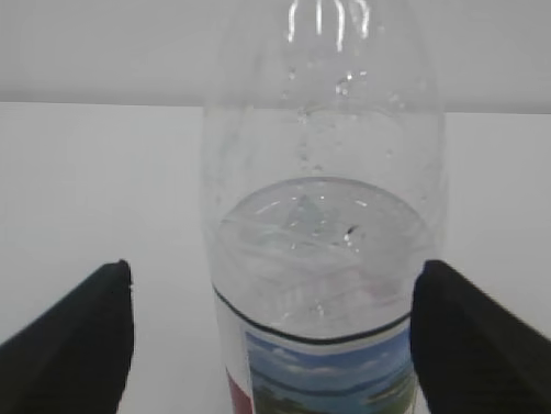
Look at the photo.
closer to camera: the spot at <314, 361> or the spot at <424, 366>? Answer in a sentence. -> Pretty sure it's the spot at <424, 366>.
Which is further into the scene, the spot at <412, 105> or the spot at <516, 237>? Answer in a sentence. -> That's the spot at <412, 105>.
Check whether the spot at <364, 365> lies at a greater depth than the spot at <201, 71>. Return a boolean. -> False
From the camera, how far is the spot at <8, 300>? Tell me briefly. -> About 12.1 inches from the camera.
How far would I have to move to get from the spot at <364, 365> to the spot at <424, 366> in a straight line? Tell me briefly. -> Somewhere around 1.3 inches.
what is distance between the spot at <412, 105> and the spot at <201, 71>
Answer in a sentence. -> That's roughly 7.1 inches.
